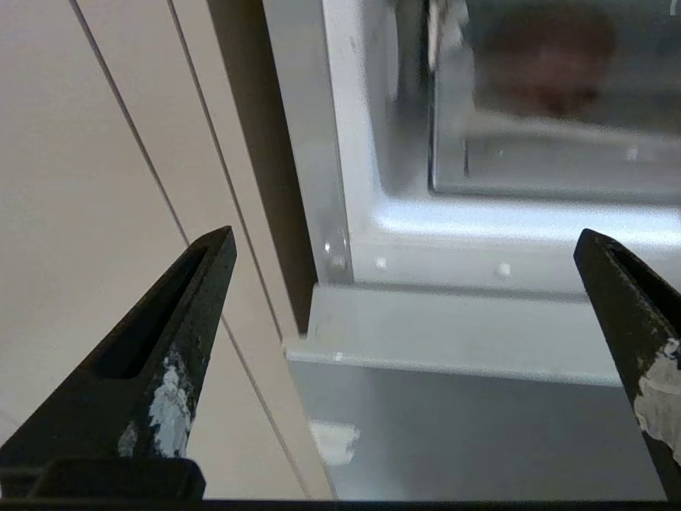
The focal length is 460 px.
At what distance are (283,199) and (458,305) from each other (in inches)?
5.32

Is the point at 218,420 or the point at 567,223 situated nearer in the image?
the point at 567,223

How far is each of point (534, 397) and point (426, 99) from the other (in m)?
0.20

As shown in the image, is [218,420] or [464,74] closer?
[464,74]

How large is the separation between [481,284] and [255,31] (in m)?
0.20

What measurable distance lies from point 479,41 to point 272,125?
123 millimetres

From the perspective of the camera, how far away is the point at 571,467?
0.34 metres

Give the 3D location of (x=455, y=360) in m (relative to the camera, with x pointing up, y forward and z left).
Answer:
(-0.065, 0.286, -0.072)

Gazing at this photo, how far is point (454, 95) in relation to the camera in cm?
27.3

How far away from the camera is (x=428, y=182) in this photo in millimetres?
310

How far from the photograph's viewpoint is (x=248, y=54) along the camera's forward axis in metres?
0.23

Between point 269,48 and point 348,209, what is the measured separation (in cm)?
10.6

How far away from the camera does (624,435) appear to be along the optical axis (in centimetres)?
30.4

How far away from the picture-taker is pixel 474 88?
271 millimetres

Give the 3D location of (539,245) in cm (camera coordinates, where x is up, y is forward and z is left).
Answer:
(0.6, 29.2, -12.7)

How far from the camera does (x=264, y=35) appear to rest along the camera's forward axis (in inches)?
9.46

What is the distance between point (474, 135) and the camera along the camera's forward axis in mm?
291

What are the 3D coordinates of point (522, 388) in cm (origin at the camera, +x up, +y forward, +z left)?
(-8.2, 28.1, -11.2)

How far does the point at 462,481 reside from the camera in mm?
371

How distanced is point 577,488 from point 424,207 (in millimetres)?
262
